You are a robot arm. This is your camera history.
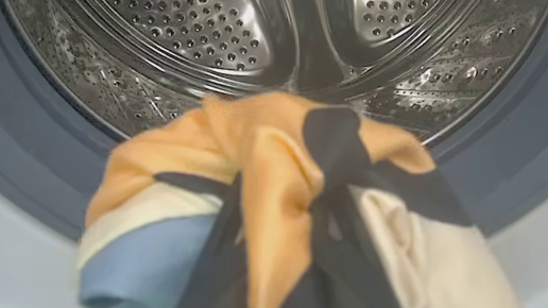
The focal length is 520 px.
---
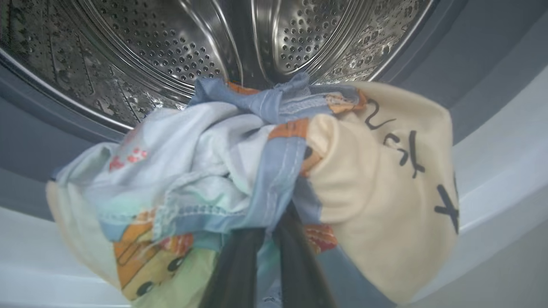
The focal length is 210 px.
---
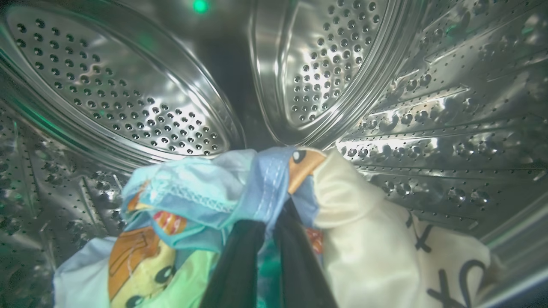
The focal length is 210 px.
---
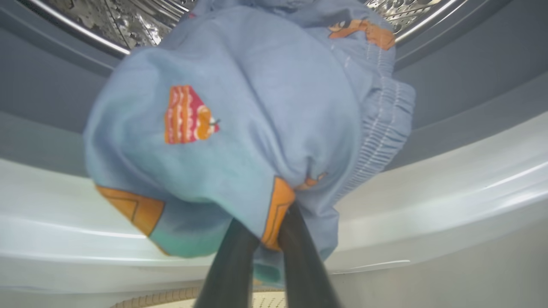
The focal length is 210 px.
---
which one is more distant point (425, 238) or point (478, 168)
point (425, 238)
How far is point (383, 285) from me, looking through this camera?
350 millimeters
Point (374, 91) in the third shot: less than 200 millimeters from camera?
nope
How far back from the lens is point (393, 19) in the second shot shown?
299 millimeters
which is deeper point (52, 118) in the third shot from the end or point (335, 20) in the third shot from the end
point (335, 20) in the third shot from the end
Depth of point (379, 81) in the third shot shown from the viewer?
256 millimeters
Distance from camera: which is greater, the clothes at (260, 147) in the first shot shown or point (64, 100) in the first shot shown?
point (64, 100) in the first shot shown
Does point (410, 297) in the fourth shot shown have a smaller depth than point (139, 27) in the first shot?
yep
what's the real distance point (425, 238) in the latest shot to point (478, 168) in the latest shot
65 millimeters
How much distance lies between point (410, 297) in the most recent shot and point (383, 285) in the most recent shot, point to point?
47 millimeters
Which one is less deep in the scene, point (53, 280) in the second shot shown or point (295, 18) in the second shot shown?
point (53, 280) in the second shot shown
